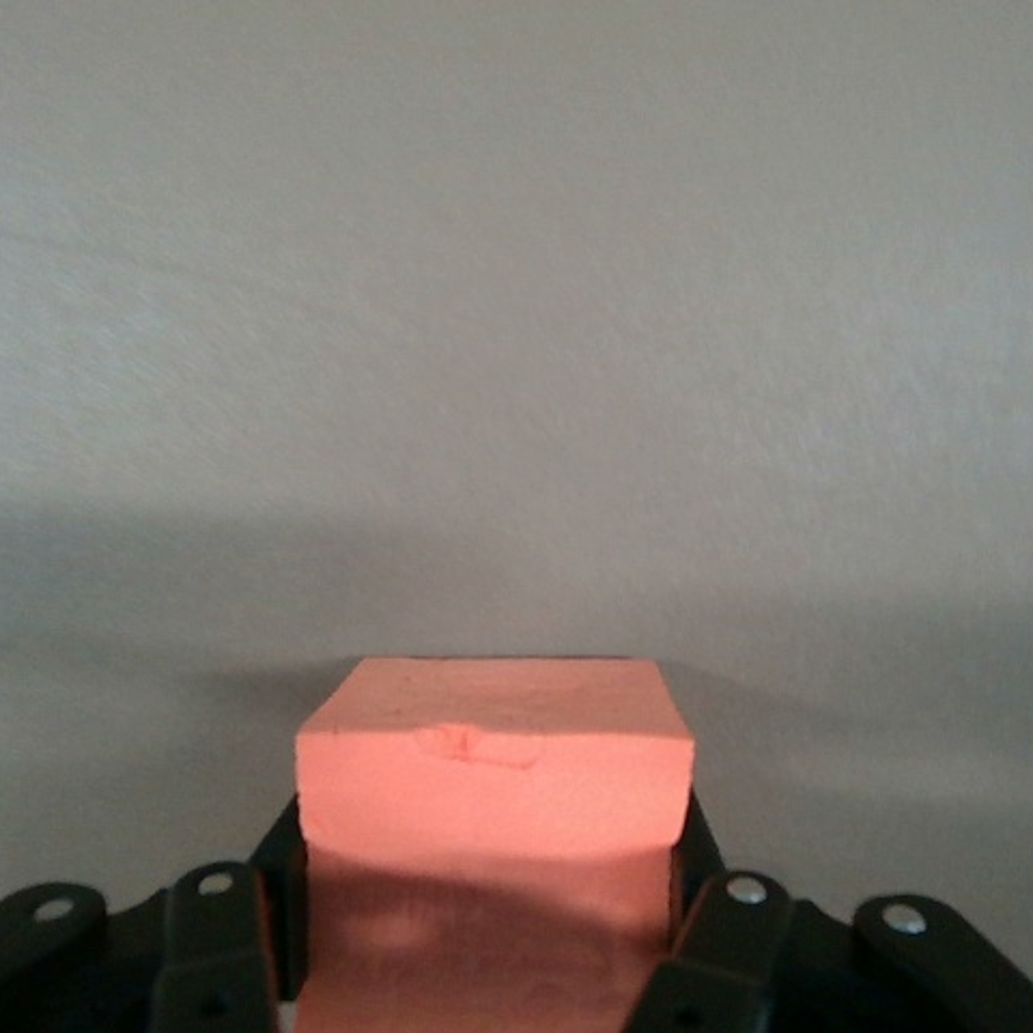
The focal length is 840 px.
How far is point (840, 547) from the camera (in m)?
0.182
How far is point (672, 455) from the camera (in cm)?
18.1
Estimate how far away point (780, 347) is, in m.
0.181
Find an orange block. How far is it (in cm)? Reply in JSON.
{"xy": [491, 805], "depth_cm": 13.0}
